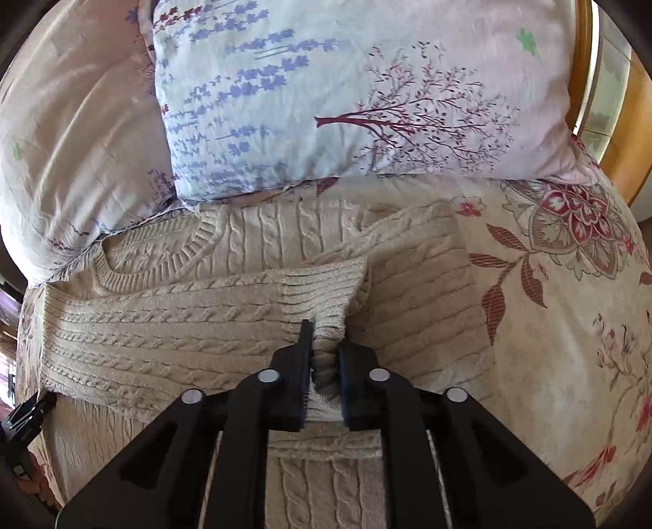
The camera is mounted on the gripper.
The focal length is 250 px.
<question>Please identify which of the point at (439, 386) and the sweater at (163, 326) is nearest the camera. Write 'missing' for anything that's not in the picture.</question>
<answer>the point at (439, 386)</answer>
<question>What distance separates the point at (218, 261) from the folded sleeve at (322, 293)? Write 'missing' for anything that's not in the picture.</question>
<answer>around 0.088 metres</answer>
